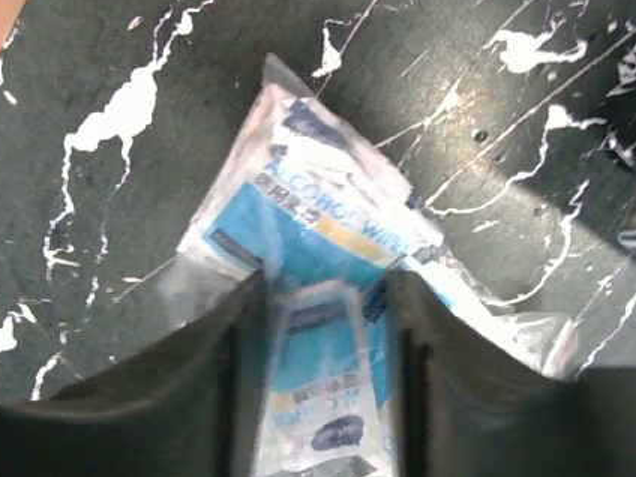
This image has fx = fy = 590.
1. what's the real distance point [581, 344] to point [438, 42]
88 millimeters
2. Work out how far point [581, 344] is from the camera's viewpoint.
155 millimeters
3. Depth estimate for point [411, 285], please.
127 millimeters
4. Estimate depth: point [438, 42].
138 millimeters
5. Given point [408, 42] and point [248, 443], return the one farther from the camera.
Point [408, 42]
